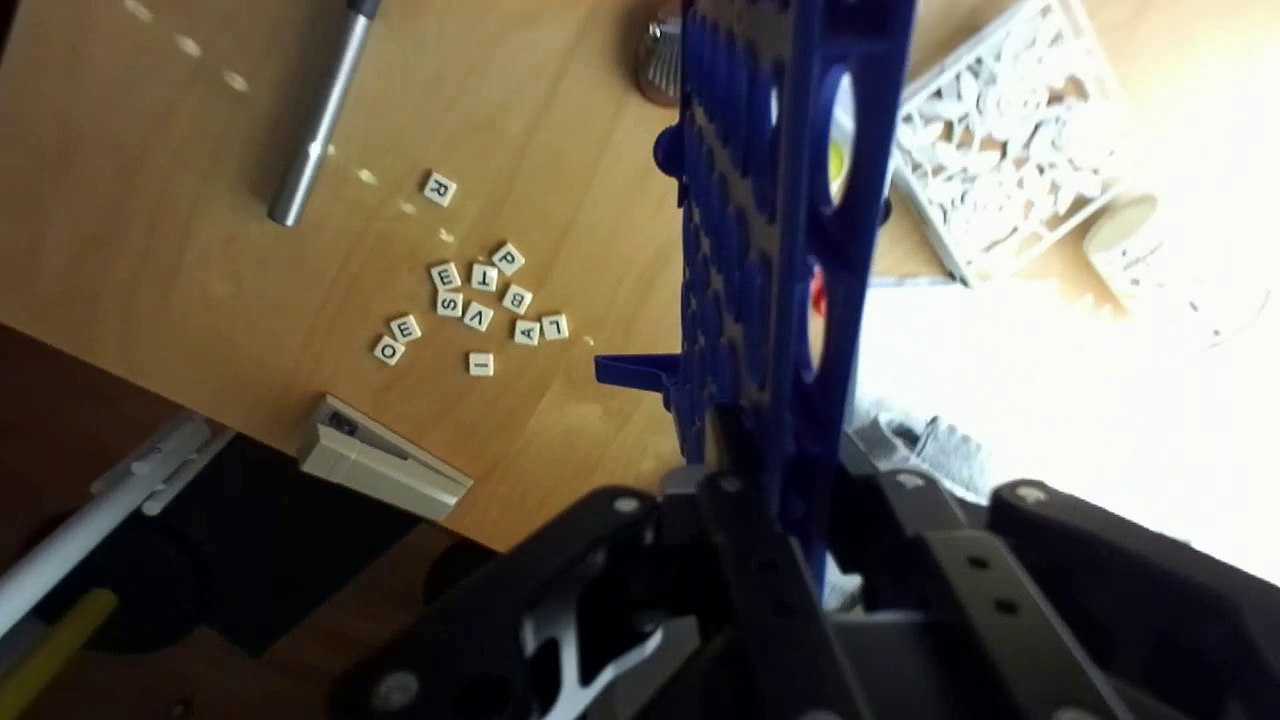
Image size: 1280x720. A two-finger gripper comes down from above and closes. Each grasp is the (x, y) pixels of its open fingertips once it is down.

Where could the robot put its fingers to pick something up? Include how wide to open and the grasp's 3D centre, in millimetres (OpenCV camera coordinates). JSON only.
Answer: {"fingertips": [[381, 506], [397, 424]], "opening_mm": 79, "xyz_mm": [-211, 83, 602]}

